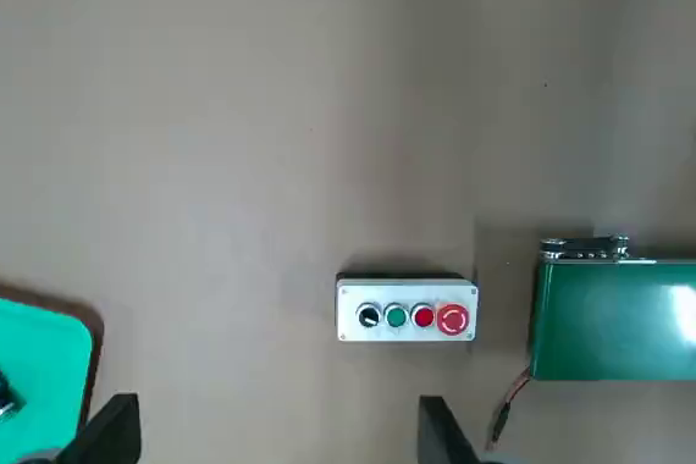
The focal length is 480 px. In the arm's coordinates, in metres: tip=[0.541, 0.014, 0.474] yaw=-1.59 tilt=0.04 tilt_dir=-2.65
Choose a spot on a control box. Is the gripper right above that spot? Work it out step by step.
Control box: at (376, 309)
Where the gripper would land: (299, 229)
Error right in the picture ≈ 0.093 m
Error up in the picture ≈ -0.090 m
Picture right, in the arm's axes = (cos(yaw), sin(yaw)) = (cos(-1.59), sin(-1.59)) = (-0.019, -1.000)
Picture up, in the arm's axes = (-sin(yaw), cos(yaw)) = (1.000, -0.019)
Move = error right × picture right + error up × picture up = 0.093 × (-0.019, -1.000) + (-0.090) × (1.000, -0.019) = (-0.092, -0.091) m
Goal = tip + move = (0.541, 0.014) + (-0.092, -0.091) = (0.449, -0.077) m
Length of the move = √((-0.092)² + (-0.091)²) = 0.129 m
Lined up (within 0.02 m)? 0.129 ≥ 0.02, so no
